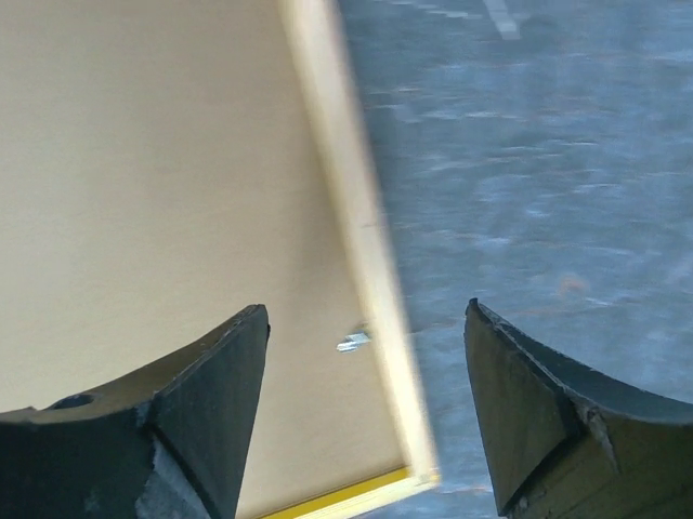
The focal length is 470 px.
Question: Given the surface at <645, 236> and the surface at <243, 214>, return the one closer to the camera.
Answer: The surface at <243, 214>.

Question: Given the surface at <61, 79> and the surface at <17, 380>, return the one closer to the camera.
Answer: The surface at <61, 79>.

Question: Straight-line distance, the surface at <17, 380> to the surface at <61, 79>?
Answer: ~13.4 centimetres.

Question: At what distance from the camera does the surface at <322, 434> appear?
Answer: ~25.2 centimetres.

Question: Tell me the distance from the viewpoint to the surface at <432, 411>.
Answer: ~27.0 centimetres.

